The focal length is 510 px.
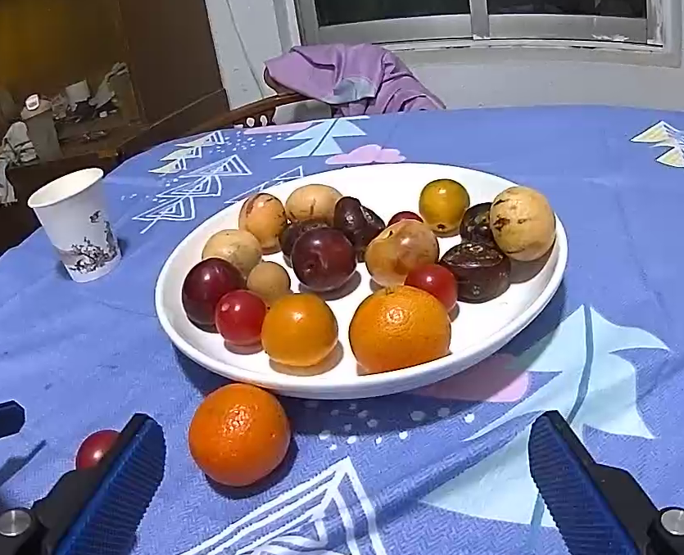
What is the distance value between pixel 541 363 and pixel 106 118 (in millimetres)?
1445

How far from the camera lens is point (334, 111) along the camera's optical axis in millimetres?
1215

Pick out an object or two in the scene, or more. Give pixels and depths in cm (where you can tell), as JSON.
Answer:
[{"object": "orange", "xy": [239, 434], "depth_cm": 19.4}, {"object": "red fruit", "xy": [97, 447]}]

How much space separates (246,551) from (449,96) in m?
1.389

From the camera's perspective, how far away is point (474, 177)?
37.0cm

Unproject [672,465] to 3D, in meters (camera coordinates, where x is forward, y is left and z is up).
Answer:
(0.173, -0.143, -0.081)

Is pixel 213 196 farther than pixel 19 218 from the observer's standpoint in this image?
No

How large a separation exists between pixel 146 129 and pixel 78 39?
680 mm

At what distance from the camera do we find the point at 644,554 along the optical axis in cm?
6.1

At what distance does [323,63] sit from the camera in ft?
3.790

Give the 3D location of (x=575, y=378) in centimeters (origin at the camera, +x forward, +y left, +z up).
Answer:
(22.7, -11.5, -5.0)

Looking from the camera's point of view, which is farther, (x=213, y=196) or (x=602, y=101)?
(x=602, y=101)

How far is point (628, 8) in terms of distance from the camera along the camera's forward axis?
3.756 feet

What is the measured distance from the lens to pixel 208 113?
1.425m

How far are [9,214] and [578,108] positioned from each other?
4.899 feet

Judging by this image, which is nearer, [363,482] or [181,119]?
[363,482]

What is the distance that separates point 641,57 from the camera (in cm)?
112.5

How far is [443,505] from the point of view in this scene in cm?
18.7
